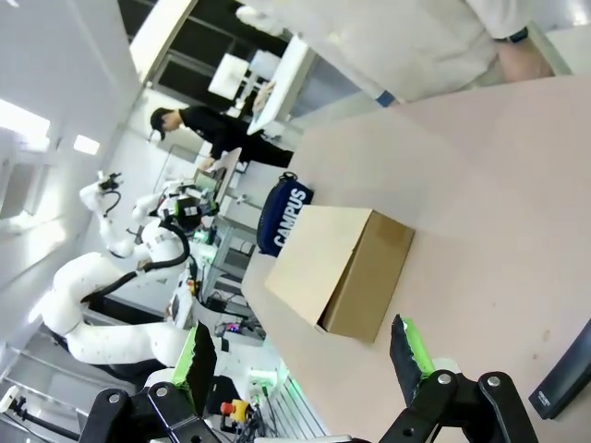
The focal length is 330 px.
Say whether the spot at <124, 349> is located less than 64in from the camera that shot this.
(a) Yes (b) No
Answer:
(a)
Which lies at the greater depth: the spot at <66, 226> or the spot at <412, 14>?
(a) the spot at <412, 14> (b) the spot at <66, 226>
Answer:
(b)
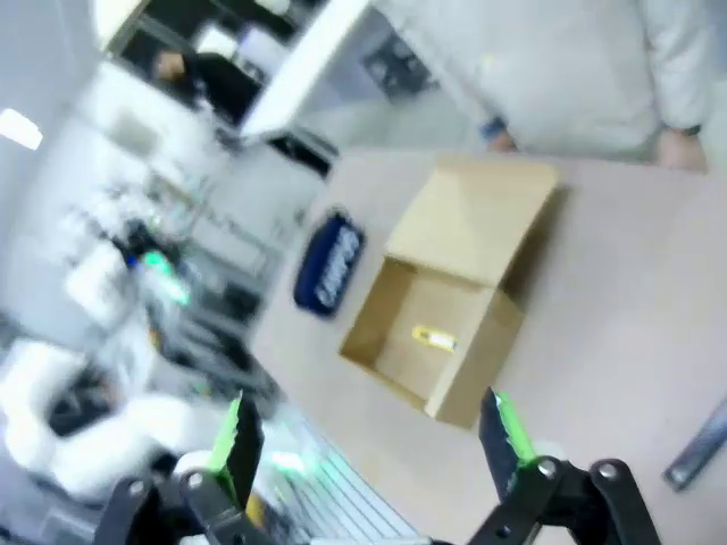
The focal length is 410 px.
Say whether the spot at <623, 135> is located less than 30in from the camera that shot this.
(a) Yes (b) No
Answer:
(a)
Which lies at the greater depth: the spot at <686, 428> or the spot at <606, 192>?
(a) the spot at <686, 428> (b) the spot at <606, 192>
Answer:
(b)
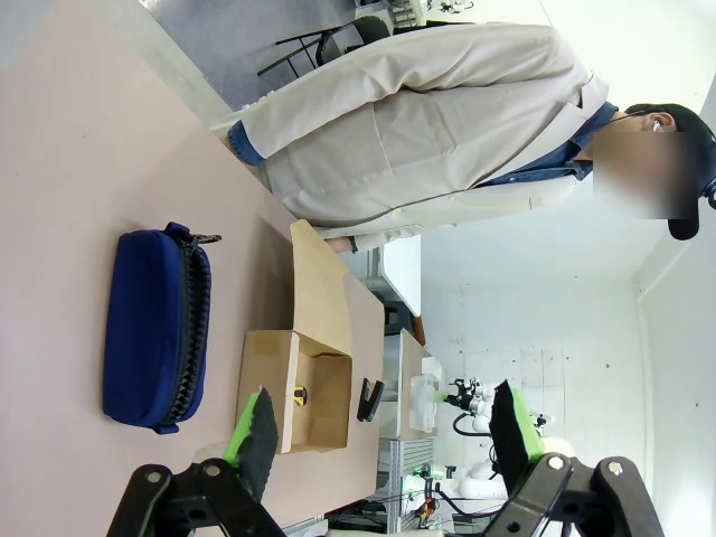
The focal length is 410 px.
Say whether the spot at <58, 44> is located less than 5in from the camera that shot this.
(a) Yes (b) No
Answer:
(b)
Which lies at the greater depth: the spot at <83, 190> or the spot at <464, 302>?
(a) the spot at <464, 302> (b) the spot at <83, 190>
Answer:
(a)
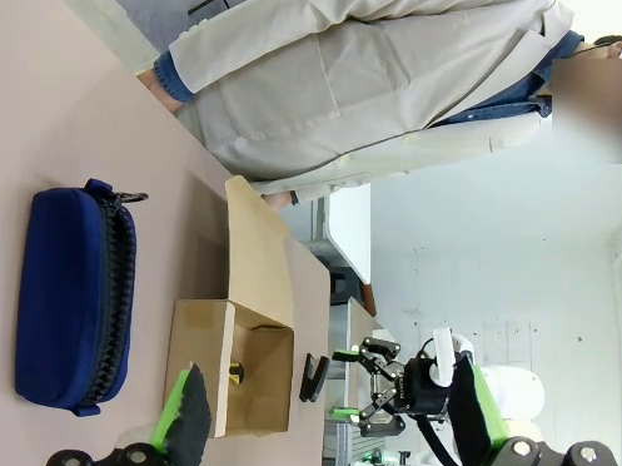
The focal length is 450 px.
Say whether the spot at <443, 216> is located less than 300in from the camera that shot this.
(a) Yes (b) No
Answer:
(a)
Which lies at the greater depth: the spot at <143, 163> or the spot at <98, 331>?
(a) the spot at <98, 331> (b) the spot at <143, 163>
Answer:
(b)
